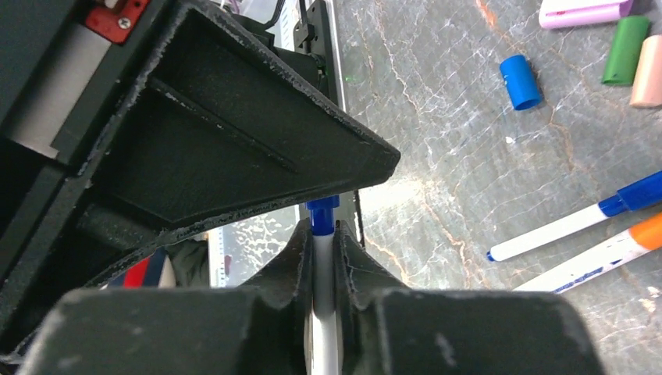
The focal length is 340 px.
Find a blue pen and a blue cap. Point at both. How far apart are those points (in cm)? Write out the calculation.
Blue pen: pixel (640, 194), depth ~ 15.5 cm
Blue cap: pixel (516, 69), depth ~ 20.2 cm
Offset in the image plane ~ 8.1 cm
Depth offset = 20.2 - 15.5 = 4.7 cm
Distance = sqrt(offset in the image plane**2 + depth offset**2) = sqrt(8.1**2 + 4.7**2) = 9.4 cm
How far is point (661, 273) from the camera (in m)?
0.158
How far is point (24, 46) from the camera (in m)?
0.066
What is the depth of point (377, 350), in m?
0.032
